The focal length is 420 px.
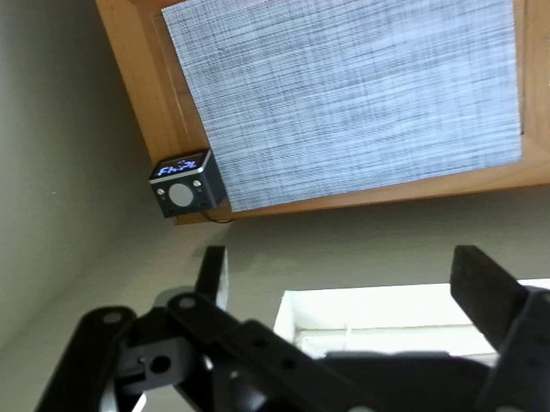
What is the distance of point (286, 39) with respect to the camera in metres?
0.59

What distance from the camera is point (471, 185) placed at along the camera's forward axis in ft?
2.16

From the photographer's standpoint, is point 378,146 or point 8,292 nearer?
point 378,146

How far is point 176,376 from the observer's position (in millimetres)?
114

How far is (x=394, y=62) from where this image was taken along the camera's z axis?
1.906ft

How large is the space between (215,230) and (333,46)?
44.5cm

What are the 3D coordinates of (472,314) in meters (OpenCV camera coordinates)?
(0.068, 0.037, 0.147)

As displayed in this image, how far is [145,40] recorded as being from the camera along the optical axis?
625 millimetres

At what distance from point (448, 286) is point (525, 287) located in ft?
1.65

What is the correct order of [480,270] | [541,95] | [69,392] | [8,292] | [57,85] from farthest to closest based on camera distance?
[57,85], [8,292], [541,95], [480,270], [69,392]

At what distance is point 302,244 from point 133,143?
53.2cm

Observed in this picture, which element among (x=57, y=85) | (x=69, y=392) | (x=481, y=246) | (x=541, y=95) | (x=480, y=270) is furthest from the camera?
(x=57, y=85)

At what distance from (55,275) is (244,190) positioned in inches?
16.88

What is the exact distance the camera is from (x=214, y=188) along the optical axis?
2.162 feet

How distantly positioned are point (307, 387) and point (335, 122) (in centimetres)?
58.5

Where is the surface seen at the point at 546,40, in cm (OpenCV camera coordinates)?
(34.9, -21.3, 55.3)

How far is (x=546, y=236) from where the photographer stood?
2.059 feet

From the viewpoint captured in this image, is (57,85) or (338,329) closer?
(338,329)

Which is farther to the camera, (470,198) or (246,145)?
(470,198)

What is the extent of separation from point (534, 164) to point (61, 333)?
31.47 inches

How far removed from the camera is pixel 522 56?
0.56 metres

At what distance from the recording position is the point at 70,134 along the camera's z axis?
2.811ft

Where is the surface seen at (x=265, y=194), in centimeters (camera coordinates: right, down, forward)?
(-1.6, -1.9, 70.3)
